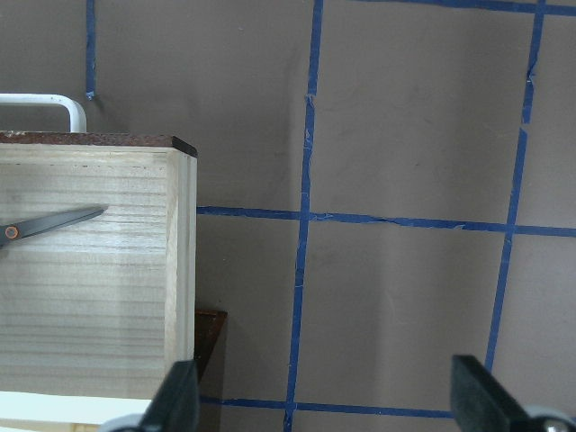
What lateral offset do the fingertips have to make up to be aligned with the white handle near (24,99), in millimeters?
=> Estimate: 223 mm to the left.
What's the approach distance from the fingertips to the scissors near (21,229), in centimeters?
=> Roughly 21.5 cm ahead of the tips.
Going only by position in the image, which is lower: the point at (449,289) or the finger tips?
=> The finger tips are lower in the image.
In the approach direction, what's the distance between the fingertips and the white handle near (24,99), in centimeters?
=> The white handle near (24,99) is 18.5 cm ahead.
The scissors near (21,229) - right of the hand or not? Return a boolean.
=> False
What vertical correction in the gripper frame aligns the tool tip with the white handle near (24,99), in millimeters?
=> It's 131 mm up.
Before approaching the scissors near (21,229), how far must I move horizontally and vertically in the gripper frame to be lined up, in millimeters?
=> Move 252 mm to the left and 22 mm up.
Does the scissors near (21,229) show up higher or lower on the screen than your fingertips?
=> The scissors near (21,229) is higher in the image.
